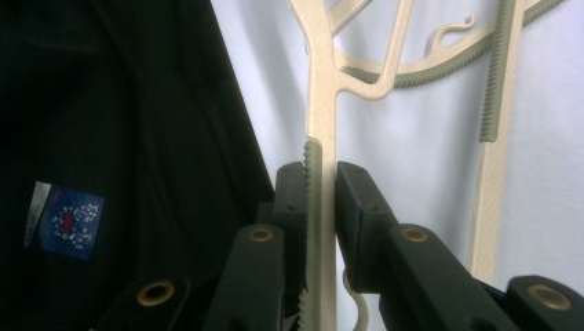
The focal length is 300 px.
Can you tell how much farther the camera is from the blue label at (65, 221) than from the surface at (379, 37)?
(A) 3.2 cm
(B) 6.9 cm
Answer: B
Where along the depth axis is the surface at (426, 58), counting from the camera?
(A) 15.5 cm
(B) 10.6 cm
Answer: A
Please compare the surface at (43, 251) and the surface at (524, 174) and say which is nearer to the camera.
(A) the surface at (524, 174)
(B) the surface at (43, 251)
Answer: A
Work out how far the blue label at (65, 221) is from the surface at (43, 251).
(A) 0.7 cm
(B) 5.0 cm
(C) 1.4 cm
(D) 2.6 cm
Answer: D
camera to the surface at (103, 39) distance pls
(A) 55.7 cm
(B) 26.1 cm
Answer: B
